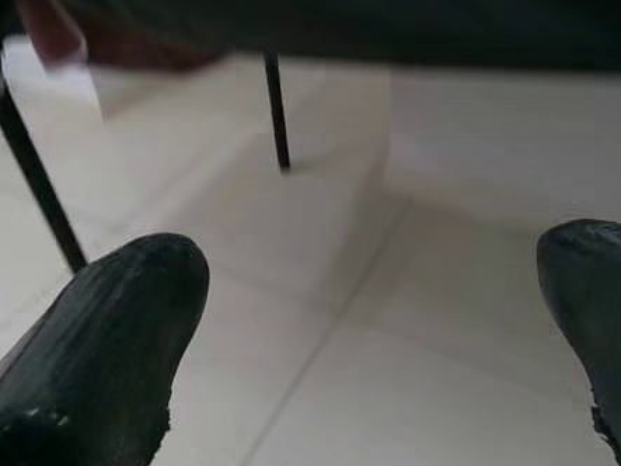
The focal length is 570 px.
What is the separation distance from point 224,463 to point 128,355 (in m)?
0.768

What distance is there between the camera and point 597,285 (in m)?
0.083

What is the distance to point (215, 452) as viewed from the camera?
789mm

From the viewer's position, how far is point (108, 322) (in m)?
0.072

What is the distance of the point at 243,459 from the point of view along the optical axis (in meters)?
0.781

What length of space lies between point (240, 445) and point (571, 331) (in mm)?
767

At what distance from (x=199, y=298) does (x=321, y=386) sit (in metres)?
0.796

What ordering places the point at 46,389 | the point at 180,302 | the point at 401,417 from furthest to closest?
the point at 401,417
the point at 180,302
the point at 46,389

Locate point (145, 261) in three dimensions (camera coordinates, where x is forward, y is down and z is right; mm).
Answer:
(84, 4, -24)

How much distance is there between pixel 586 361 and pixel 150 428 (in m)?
0.065

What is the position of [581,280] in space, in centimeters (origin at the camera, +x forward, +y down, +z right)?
(8.8, 0.7, 4.2)

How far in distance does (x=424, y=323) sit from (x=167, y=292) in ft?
2.965

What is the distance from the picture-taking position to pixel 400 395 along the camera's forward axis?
2.795 feet

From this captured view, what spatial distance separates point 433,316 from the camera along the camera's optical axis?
3.155ft

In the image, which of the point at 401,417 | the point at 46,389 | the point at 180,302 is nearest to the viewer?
the point at 46,389

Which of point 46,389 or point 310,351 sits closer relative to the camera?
point 46,389

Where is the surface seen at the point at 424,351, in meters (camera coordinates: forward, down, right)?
(0.907, 0.186, 0.180)

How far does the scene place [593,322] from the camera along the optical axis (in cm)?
8.4

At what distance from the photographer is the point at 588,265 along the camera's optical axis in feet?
0.282

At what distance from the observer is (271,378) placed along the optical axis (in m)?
0.877

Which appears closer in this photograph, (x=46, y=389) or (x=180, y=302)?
(x=46, y=389)

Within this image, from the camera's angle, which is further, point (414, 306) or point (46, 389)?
point (414, 306)
